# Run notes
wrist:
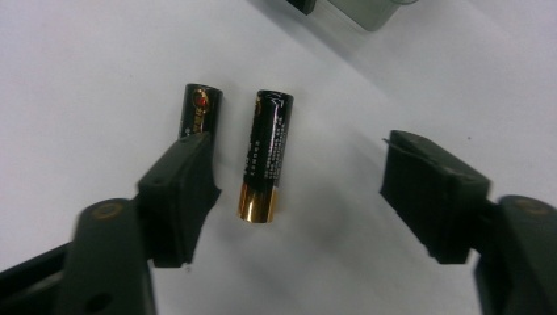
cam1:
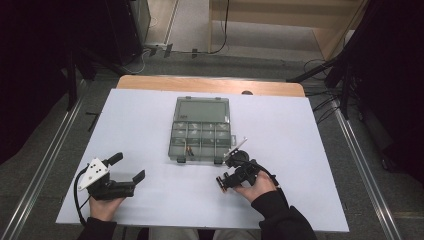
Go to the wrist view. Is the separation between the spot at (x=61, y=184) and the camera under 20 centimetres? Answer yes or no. Yes.
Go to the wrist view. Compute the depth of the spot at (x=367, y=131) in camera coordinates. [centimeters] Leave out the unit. 11.4
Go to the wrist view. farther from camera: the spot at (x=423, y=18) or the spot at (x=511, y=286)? spot at (x=423, y=18)
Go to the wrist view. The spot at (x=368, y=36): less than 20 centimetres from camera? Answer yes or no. Yes.
